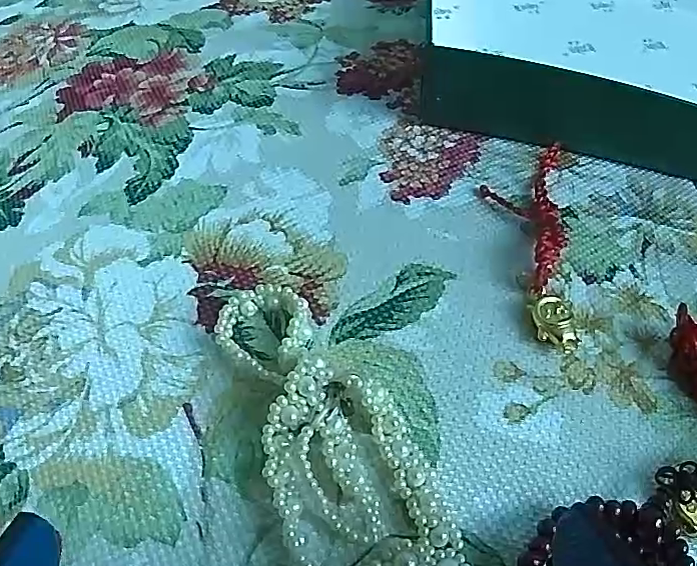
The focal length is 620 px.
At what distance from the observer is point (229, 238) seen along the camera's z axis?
196 mm

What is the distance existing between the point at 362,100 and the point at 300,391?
146 mm

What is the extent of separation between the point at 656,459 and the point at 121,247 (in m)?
0.176

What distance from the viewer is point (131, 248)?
19.3 cm

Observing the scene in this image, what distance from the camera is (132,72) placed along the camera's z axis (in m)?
0.265

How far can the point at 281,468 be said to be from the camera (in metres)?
0.140

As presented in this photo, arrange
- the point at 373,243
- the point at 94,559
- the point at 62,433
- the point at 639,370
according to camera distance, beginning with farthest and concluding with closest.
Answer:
the point at 373,243 > the point at 639,370 > the point at 62,433 > the point at 94,559

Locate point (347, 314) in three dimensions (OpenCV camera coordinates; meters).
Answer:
(0.000, 0.009, 0.178)

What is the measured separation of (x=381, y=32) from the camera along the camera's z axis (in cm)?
29.1

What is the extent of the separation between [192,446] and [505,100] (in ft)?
0.542

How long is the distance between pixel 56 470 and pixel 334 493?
0.073 metres

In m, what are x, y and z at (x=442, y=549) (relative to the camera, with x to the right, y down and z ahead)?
(0.023, 0.061, 0.132)

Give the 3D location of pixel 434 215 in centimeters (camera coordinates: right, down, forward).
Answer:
(2.9, -2.3, 20.6)

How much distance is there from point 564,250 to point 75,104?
0.212 m

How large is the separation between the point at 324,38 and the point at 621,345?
199mm

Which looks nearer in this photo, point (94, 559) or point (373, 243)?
point (94, 559)

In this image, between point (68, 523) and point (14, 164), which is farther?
point (14, 164)

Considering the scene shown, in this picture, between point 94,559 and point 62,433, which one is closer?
point 94,559

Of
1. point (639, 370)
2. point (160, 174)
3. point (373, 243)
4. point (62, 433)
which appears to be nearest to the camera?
point (62, 433)

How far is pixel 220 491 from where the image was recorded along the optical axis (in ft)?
0.465

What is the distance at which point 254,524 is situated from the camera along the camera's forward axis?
0.137 m

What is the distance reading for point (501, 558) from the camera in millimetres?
133

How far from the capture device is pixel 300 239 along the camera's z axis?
196 millimetres
